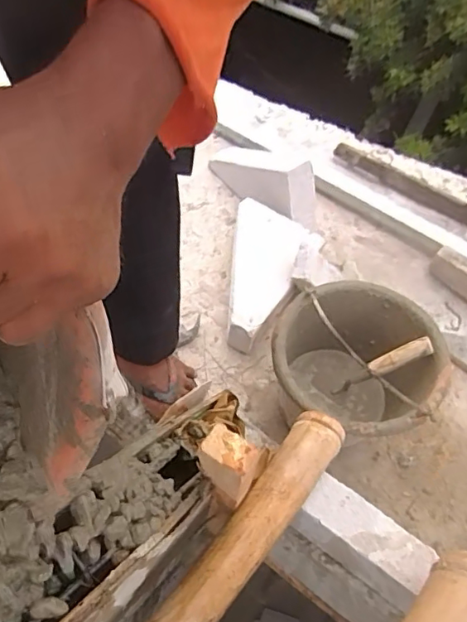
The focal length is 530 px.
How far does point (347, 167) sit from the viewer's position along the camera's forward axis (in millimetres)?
1426

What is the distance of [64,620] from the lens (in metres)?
0.401

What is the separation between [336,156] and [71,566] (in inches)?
47.87

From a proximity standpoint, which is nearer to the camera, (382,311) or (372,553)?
(372,553)

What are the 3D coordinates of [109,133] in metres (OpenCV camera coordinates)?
(-0.056, -0.073, 0.252)

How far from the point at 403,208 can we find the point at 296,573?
2.836 ft

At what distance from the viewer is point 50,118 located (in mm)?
224

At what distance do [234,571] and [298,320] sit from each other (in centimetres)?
43.5

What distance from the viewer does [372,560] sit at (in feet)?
2.374

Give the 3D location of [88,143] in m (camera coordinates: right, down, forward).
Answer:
(-0.063, -0.067, 0.242)

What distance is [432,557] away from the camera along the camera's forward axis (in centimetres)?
73.5

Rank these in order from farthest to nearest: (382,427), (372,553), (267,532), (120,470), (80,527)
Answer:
(382,427), (372,553), (267,532), (120,470), (80,527)

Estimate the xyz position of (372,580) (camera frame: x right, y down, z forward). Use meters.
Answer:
(0.208, 0.404, 0.755)

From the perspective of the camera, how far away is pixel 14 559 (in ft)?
1.275

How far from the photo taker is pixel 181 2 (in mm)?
265

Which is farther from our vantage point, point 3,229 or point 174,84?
point 174,84

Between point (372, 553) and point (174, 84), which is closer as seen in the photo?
point (174, 84)

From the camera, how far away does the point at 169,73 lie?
27.3 centimetres

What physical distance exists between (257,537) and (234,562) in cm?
4.6

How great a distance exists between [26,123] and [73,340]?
164 millimetres

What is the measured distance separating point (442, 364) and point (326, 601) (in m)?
0.454

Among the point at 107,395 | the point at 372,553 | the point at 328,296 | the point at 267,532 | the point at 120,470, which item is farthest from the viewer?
the point at 328,296

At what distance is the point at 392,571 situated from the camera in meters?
0.718
